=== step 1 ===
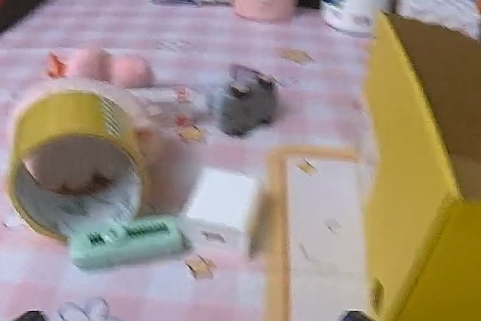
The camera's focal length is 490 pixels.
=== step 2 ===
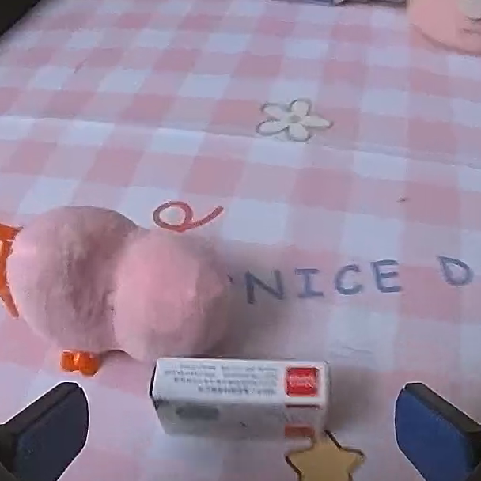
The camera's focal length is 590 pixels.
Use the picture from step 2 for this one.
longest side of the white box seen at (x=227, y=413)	54 mm
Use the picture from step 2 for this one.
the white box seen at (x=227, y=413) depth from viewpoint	178 mm
